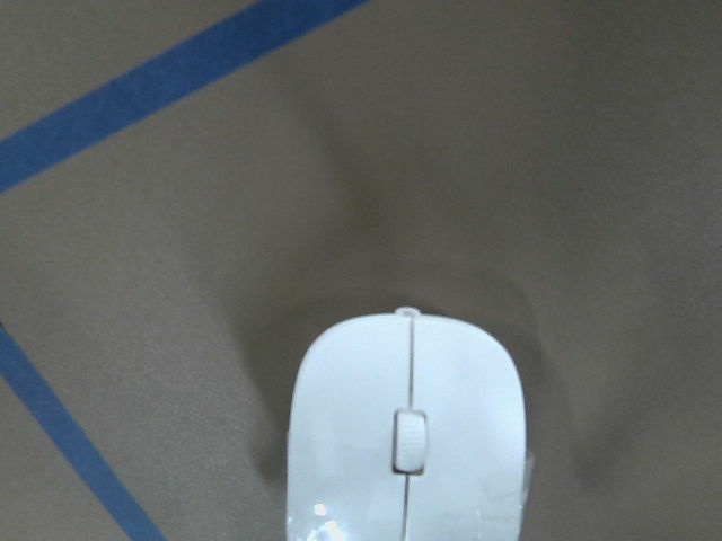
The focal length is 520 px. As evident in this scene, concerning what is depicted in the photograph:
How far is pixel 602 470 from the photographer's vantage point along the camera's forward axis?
0.518 ft

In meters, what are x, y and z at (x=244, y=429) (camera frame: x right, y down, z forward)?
(-0.035, 0.047, 0.155)

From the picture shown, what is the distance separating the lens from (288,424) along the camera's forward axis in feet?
0.51

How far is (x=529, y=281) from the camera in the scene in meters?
0.14

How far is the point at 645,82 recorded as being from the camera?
4.80 inches

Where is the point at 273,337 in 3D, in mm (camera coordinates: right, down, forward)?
(-24, 18, 145)

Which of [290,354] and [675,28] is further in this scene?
[290,354]

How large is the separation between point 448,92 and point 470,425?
80 mm

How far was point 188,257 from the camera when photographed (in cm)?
13.6

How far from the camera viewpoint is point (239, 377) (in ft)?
0.49

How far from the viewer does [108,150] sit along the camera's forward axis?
127 millimetres

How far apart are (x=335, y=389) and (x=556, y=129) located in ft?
0.27

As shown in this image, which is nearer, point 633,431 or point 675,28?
point 675,28

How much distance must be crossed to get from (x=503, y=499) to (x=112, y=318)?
113 millimetres

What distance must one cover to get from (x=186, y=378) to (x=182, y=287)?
1.09 inches

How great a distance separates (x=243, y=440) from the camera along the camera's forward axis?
0.512ft

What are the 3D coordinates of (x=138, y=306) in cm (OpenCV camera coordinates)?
(-6.0, 0.9, 14.1)

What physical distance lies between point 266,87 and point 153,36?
0.03 metres

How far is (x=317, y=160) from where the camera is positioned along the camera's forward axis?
0.420 feet

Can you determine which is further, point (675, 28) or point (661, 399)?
point (661, 399)
